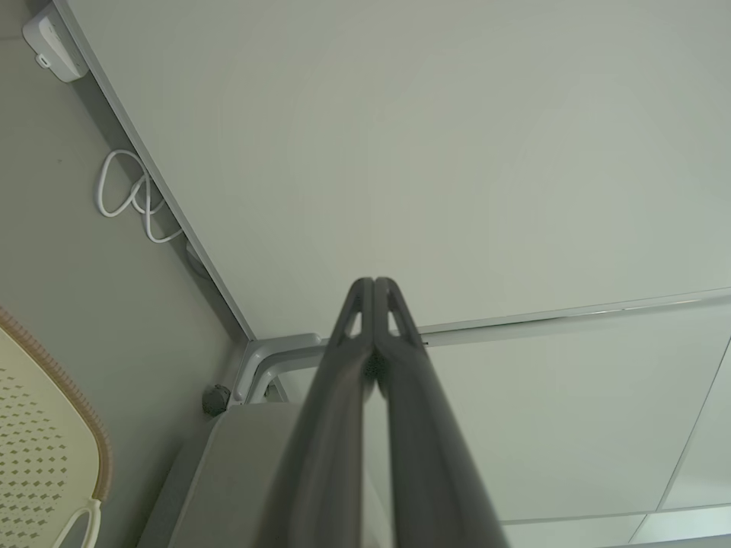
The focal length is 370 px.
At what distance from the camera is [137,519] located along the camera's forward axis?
613mm

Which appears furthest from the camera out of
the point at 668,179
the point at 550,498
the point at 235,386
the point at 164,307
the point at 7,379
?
the point at 550,498

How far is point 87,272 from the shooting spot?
1.989 feet

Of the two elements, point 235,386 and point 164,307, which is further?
point 235,386

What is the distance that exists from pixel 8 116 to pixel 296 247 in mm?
476

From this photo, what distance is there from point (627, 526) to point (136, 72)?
2.082 m

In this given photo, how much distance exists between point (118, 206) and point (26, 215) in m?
0.170

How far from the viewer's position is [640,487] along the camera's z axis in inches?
51.56

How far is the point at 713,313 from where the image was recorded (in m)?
0.802

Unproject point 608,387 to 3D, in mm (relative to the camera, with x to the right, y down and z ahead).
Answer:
(664, 310, 977)

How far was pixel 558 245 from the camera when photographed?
2.400ft

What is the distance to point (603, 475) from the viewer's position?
1264 mm

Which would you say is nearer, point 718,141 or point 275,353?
point 718,141

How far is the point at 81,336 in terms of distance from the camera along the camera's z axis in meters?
0.580

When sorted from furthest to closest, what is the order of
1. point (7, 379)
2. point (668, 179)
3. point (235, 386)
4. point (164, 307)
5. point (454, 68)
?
point (235, 386), point (164, 307), point (668, 179), point (454, 68), point (7, 379)

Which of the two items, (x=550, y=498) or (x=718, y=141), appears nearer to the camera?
(x=718, y=141)

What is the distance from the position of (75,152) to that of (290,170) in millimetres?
353

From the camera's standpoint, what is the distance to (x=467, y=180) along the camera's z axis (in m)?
0.661

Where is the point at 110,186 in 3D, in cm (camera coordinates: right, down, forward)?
(-46.1, -16.0, 67.6)

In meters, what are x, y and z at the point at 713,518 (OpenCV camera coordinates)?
(1.322, 0.940, 1.294)

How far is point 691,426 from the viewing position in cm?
106.9

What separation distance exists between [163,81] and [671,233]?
970mm

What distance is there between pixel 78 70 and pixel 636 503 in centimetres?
212.2
